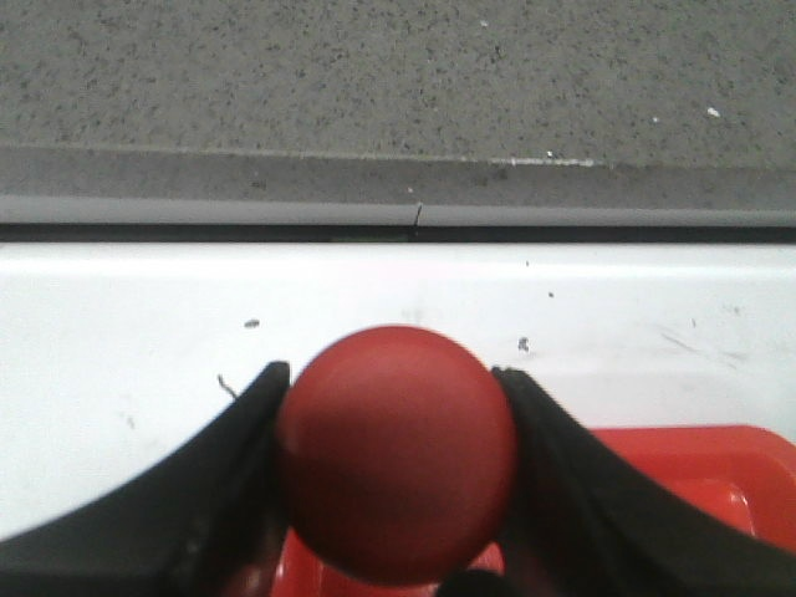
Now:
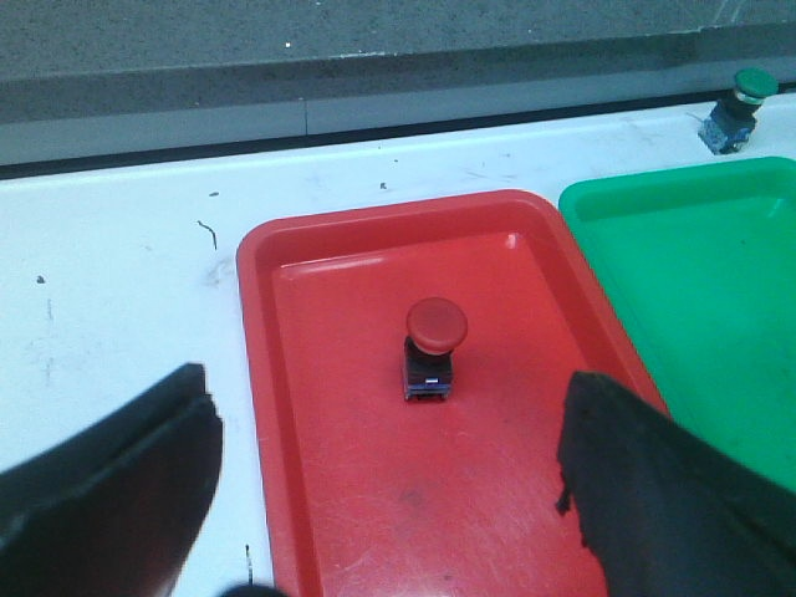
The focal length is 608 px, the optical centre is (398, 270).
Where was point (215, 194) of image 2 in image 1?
[254, 324]
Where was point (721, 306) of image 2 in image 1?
out of view
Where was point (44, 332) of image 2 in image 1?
out of view
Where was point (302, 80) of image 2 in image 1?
[431, 183]
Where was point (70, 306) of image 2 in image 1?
out of view
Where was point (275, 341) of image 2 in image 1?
out of view
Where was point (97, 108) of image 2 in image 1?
[66, 186]
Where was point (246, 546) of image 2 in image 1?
out of view
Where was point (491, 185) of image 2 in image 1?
[701, 375]
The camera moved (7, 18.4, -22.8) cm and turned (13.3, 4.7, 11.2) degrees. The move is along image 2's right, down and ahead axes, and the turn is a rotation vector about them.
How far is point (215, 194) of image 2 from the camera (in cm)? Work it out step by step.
Match in image 1: (254, 324)
Lens distortion: small
Without the rotation = (254, 324) rotated by (-13.3, -4.7, -11.2) degrees = (220, 509)
Shift in y = 509 - 194 = 315 px
Pixels from centre = 509 - 270 = 239 px
Depth = (focal length * move down - pixels from centre * move ahead) / shift = (608 * 18.4 - 239 * (-22.8)) / 315 = (11187.2 - (-5449.2)) / 315 = 16636.4 / 315 = 52.8 cm
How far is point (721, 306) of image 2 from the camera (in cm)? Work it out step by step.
Match in image 1: out of view, so can't triangulate
Depth by eye ~ 49.2 cm
